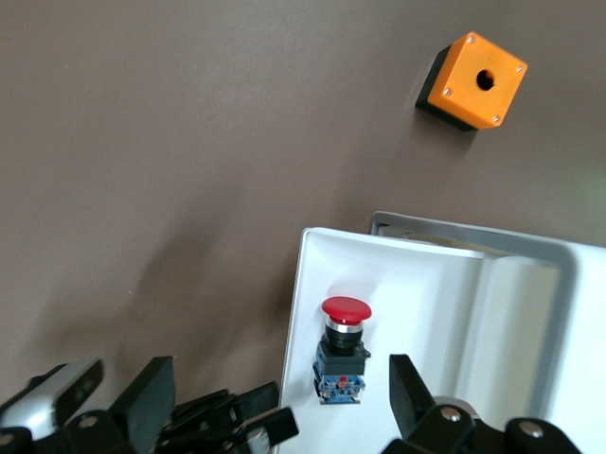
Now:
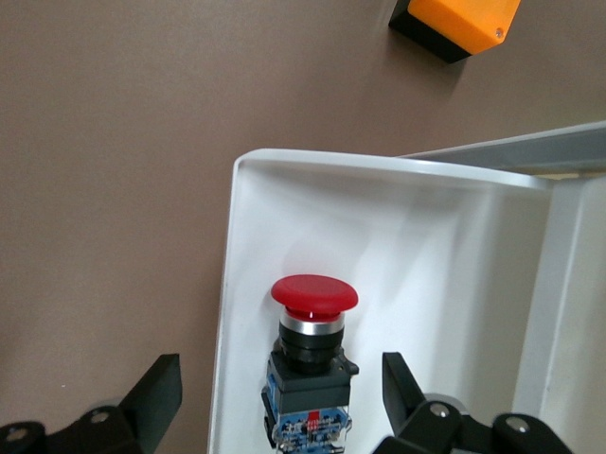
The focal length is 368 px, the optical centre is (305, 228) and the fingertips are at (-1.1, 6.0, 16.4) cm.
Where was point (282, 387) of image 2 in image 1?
[325, 360]
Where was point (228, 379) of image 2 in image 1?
[294, 355]
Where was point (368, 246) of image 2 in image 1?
[382, 280]
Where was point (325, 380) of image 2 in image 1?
[350, 359]
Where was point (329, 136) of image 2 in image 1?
[366, 188]
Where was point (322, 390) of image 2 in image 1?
[348, 364]
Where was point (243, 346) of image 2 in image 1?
[303, 337]
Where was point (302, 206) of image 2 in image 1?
[343, 256]
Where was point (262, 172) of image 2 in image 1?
[321, 237]
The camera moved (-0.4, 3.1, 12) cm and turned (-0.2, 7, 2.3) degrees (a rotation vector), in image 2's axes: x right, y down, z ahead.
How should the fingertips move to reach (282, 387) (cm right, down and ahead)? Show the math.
In image 1: (325, 360)
Lens distortion: small
Without the rotation = (325, 360) rotated by (0.2, -7, -2.3) degrees = (285, 359)
Shift in y = 359 - 387 = -28 px
Pixels from centre = 359 - 228 = 131 px
Depth = (focal length * move down - pixels from centre * move ahead) / shift = (368 * 3.1 - 131 * 12) / (-28) = (1140.8 - 1572) / (-28) = -431.2 / (-28) = 15.4 cm
Right of the camera = (x - centre x) * depth / focal length = (282 - 305) * 15.4 / 368 = -1.0 cm
Down from the camera = (y - centre y) * depth / focal length = (387 - 228) * 15.4 / 368 = 6.7 cm
Offset = (right, down, depth) - fingertips = (-1.0, 6.7, 15.4) - (-1.1, 6.0, 16.4) = (0.1, 0.7, -1.0) cm
Between the fingers? yes
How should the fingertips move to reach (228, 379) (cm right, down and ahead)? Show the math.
In image 1: (294, 355)
Lens distortion: small, but the shift is too small to rely on once the turn is undone
Depth ≈ 17.6 cm
Right of the camera = (x - centre x) * depth / focal length = (228 - 305) * 17.6 / 368 = -3.7 cm
Down from the camera = (y - centre y) * depth / focal length = (379 - 228) * 17.6 / 368 = 7.2 cm
Offset = (right, down, depth) - fingertips = (-3.7, 7.2, 17.6) - (-1.1, 6.0, 16.4) = (-2.6, 1.2, 1.2) cm
Between the fingers? maybe
